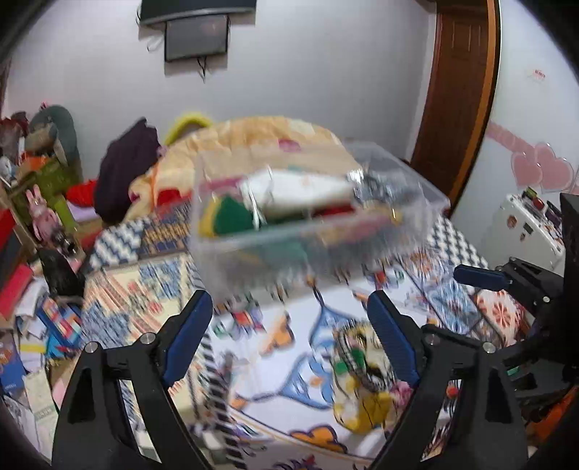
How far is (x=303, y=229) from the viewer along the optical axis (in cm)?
15.4

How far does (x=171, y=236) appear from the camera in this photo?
0.808 ft

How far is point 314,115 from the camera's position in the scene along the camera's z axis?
1565 mm

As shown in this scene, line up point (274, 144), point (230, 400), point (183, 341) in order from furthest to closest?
point (274, 144)
point (230, 400)
point (183, 341)

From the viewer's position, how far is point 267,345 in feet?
0.528

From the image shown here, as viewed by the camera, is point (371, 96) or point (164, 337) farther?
point (371, 96)

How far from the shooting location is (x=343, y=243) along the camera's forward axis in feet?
0.600

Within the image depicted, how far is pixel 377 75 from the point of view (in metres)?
1.453

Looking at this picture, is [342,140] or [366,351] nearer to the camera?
[366,351]

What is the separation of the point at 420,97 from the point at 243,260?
252.1 centimetres

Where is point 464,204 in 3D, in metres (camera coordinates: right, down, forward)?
(1.136, -0.187, 1.109)

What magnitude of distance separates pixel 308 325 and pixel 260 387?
2.61 inches

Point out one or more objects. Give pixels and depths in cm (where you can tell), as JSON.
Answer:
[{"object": "rolled orange blanket", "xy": [275, 134], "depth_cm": 75.6}, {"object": "patterned bedspread", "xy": [290, 336], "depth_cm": 16.8}, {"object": "dark garment", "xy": [123, 170], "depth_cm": 58.5}, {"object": "small patterned yellow pouch", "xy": [366, 383], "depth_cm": 13.4}, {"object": "white cabinet", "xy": [528, 221]}, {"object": "clear plastic bin", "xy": [409, 217]}]

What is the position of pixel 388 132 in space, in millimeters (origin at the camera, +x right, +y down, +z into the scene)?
(982, -1011, 1899)

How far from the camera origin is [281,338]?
166 mm

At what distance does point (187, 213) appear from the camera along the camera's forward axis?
11.06 inches

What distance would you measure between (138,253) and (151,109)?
140.9cm

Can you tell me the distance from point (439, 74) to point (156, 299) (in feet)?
8.339
